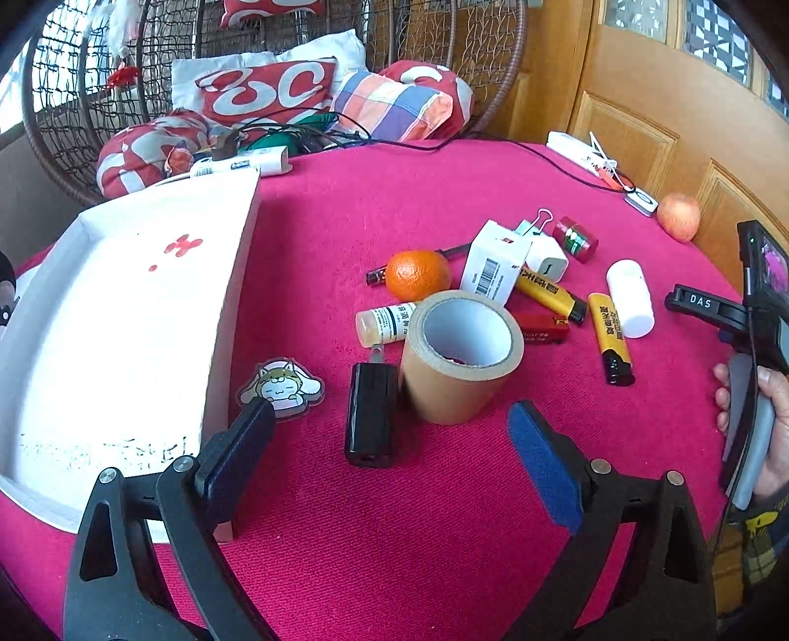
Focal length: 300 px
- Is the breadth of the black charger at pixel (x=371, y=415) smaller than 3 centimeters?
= yes
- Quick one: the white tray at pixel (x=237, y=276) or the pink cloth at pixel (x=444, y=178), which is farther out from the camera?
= pink cloth
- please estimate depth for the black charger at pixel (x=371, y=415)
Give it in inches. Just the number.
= 4.8
